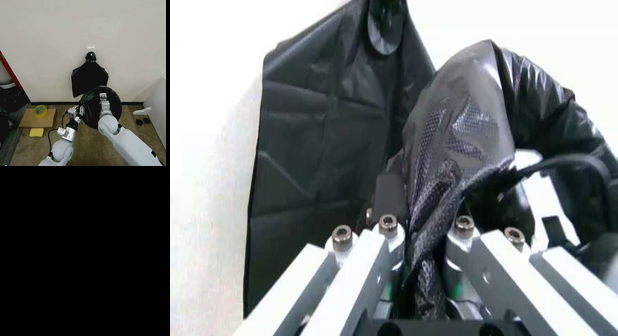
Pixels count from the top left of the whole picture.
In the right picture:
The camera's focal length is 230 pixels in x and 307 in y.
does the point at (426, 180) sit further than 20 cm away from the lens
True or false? False
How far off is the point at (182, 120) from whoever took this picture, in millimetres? 268 mm or so.
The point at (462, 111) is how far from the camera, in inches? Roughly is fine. Looks like 4 in.
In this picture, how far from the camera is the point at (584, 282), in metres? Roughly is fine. Roughly 0.07 m from the viewpoint.
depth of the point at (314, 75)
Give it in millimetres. Estimated at 284 mm.
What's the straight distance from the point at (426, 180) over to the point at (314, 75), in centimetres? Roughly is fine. I'd say 24 cm.
